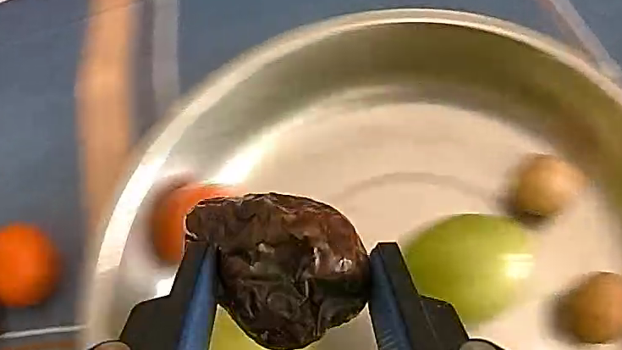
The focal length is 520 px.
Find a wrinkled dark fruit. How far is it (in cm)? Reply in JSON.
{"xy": [291, 258], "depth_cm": 10.1}
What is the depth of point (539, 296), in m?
0.173
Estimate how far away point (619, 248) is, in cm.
16.9
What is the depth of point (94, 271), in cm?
17.5
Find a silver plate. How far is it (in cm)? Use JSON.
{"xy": [404, 120], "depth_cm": 21.5}
